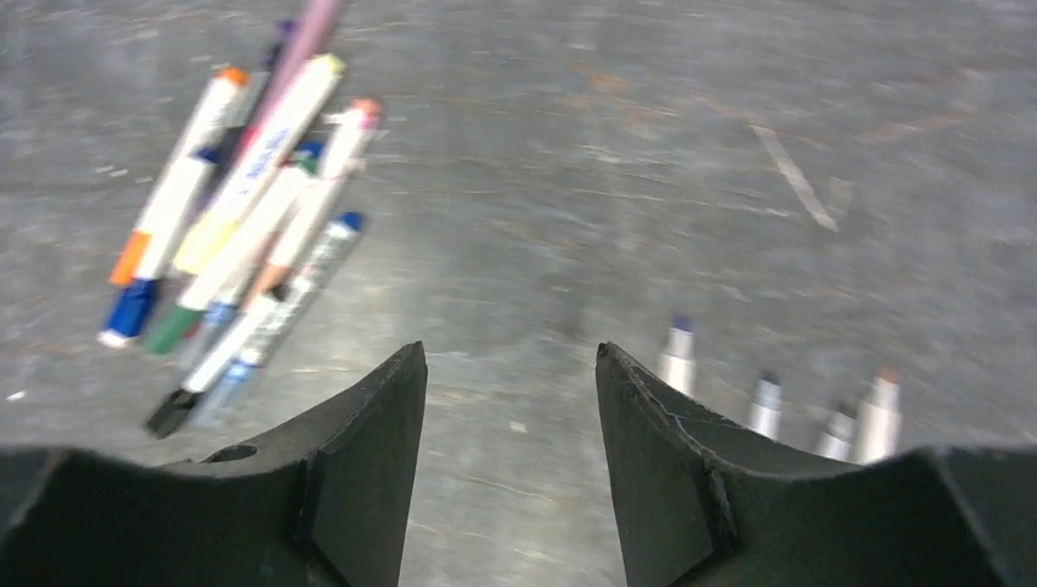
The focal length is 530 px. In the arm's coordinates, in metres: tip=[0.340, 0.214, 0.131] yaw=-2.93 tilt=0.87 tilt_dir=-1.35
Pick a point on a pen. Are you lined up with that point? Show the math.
Pen: at (203, 127)
Spot straight below the gripper: (517, 323)
Error right in the image ≈ -0.154 m
Error up in the image ≈ 0.098 m
Image right, in the arm's axes = (cos(yaw), sin(yaw)) = (cos(-2.93), sin(-2.93)) = (-0.978, -0.210)
Image up, in the arm's axes = (-sin(yaw), cos(yaw)) = (0.210, -0.978)
Move = error right × image right + error up × image up = -0.154 × (-0.978, -0.210) + 0.098 × (0.210, -0.978) = (0.171, -0.064) m
Goal = tip + move = (0.340, 0.214) + (0.171, -0.064) = (0.511, 0.150) m
Length of the move = √(0.171² + (-0.064)²) = 0.183 m
Lined up (within 0.02 m)? 0.183 ≥ 0.02, so no
